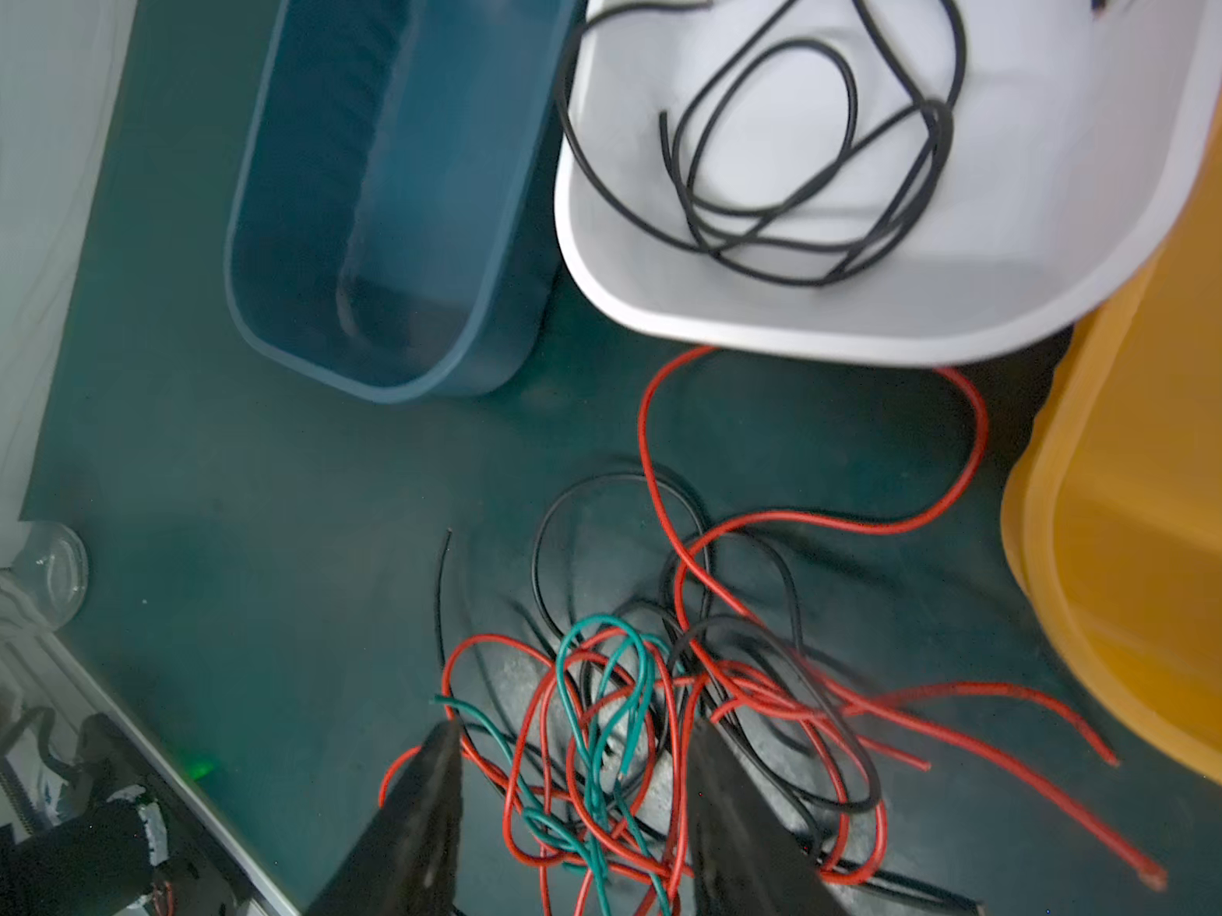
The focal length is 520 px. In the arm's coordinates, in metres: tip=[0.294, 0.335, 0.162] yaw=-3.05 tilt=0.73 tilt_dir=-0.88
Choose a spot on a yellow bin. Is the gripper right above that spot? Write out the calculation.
Yellow bin: at (1150, 484)
Going straight down, the gripper lands at: (708, 621)
Error right in the image ≈ 0.136 m
Error up in the image ≈ 0.048 m
Image right, in the arm's axes = (cos(yaw), sin(yaw)) = (cos(-3.05), sin(-3.05)) = (-0.996, -0.091)
Image up, in the arm's axes = (-sin(yaw), cos(yaw)) = (0.091, -0.996)
Move = error right × image right + error up × image up = 0.136 × (-0.996, -0.091) + 0.048 × (0.091, -0.996) = (-0.131, -0.060) m
Goal = tip + move = (0.294, 0.335) + (-0.131, -0.060) = (0.163, 0.275) m
Distance to move = √((-0.131)² + (-0.060)²) = 0.144 m
Lined up (within 0.02 m)? 0.144 ≥ 0.02, so no
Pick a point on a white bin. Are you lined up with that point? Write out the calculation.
White bin: at (1088, 99)
Going straight down, the gripper lands at: (708, 621)
Error right in the image ≈ 0.125 m
Error up in the image ≈ 0.161 m
Image right, in the arm's axes = (cos(yaw), sin(yaw)) = (cos(-3.05), sin(-3.05)) = (-0.996, -0.091)
Image up, in the arm's axes = (-sin(yaw), cos(yaw)) = (0.091, -0.996)
Move = error right × image right + error up × image up = 0.125 × (-0.996, -0.091) + 0.161 × (0.091, -0.996) = (-0.110, -0.172) m
Goal = tip + move = (0.294, 0.335) + (-0.110, -0.172) = (0.184, 0.163) m
Distance to move = √((-0.110)² + (-0.172)²) = 0.204 m
Lined up (within 0.02 m)? 0.204 ≥ 0.02, so no
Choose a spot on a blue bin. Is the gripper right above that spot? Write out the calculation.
Blue bin: at (392, 258)
Going straight down, the gripper lands at: (708, 621)
Error right in the image ≈ -0.170 m
Error up in the image ≈ 0.177 m
Image right, in the arm's axes = (cos(yaw), sin(yaw)) = (cos(-3.05), sin(-3.05)) = (-0.996, -0.091)
Image up, in the arm's axes = (-sin(yaw), cos(yaw)) = (0.091, -0.996)
Move = error right × image right + error up × image up = -0.170 × (-0.996, -0.091) + 0.177 × (0.091, -0.996) = (0.185, -0.161) m
Goal = tip + move = (0.294, 0.335) + (0.185, -0.161) = (0.479, 0.174) m
Distance to move = √(0.185² + (-0.161)²) = 0.245 m
Lined up (within 0.02 m)? 0.245 ≥ 0.02, so no
